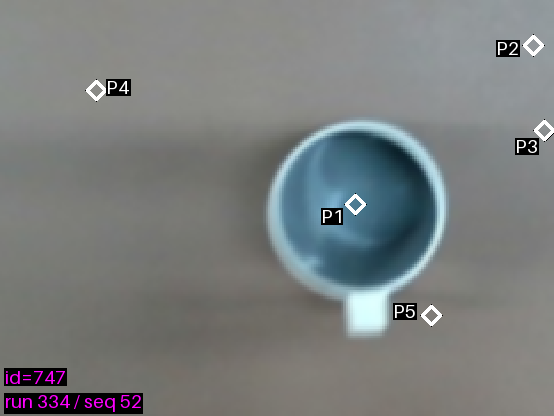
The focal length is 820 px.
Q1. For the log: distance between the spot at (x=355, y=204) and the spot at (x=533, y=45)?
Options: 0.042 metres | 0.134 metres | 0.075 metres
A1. 0.134 metres

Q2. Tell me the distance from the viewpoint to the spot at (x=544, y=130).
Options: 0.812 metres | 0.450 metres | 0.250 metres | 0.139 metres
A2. 0.450 metres

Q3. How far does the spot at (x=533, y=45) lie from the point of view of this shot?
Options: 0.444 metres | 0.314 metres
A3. 0.444 metres

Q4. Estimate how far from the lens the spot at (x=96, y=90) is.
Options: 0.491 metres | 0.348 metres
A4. 0.491 metres

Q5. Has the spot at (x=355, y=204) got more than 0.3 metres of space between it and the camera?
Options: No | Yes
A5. Yes

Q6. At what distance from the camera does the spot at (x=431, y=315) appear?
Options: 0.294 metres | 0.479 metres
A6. 0.479 metres

